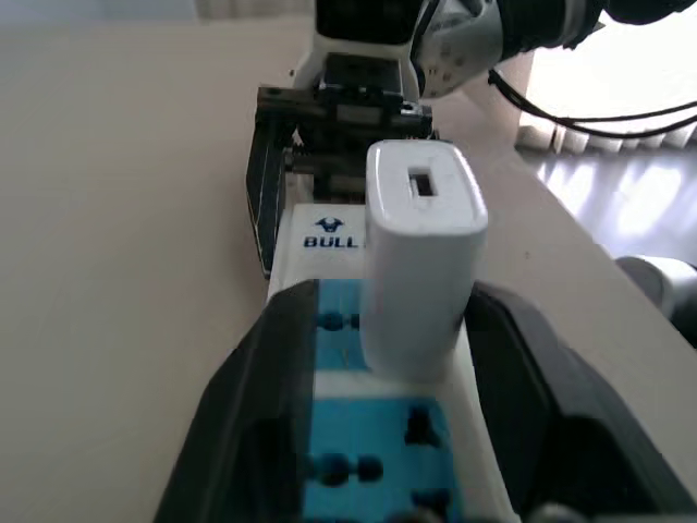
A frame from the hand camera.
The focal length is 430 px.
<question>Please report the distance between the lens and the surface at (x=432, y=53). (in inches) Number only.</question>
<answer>9.7</answer>
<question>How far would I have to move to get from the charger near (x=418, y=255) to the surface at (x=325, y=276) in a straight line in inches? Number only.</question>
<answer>2.3</answer>
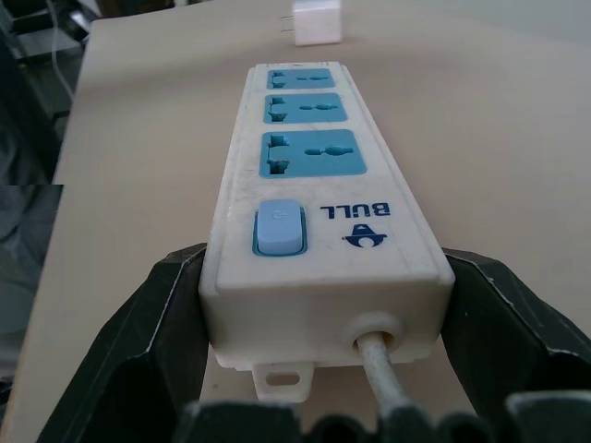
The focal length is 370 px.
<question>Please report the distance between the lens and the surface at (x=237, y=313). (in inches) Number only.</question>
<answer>3.1</answer>
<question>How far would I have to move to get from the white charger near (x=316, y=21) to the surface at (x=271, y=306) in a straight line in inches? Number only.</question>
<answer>13.1</answer>
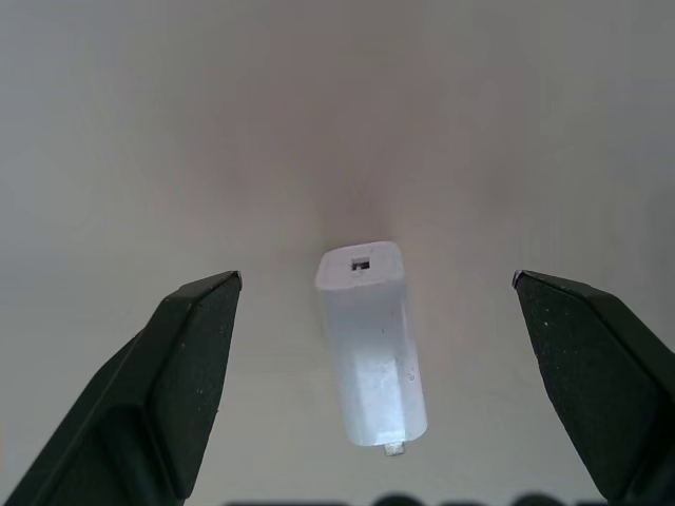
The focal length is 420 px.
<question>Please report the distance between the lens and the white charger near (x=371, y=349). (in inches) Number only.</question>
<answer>4.4</answer>
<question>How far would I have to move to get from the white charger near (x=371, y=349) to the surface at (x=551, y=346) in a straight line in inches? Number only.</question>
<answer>1.7</answer>
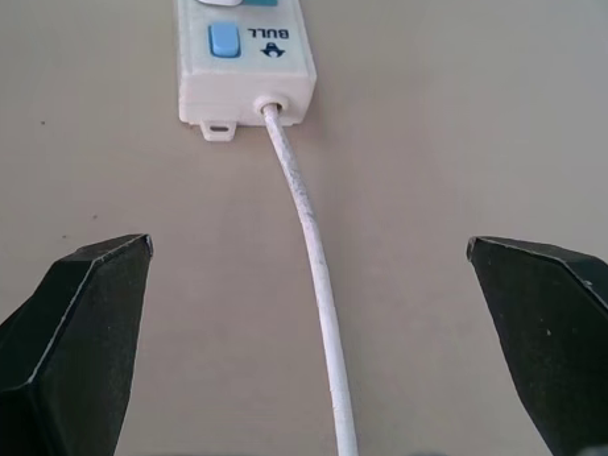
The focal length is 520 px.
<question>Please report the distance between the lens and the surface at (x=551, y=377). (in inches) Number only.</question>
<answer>3.2</answer>
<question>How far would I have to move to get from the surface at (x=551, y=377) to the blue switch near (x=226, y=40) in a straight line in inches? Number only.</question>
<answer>7.4</answer>
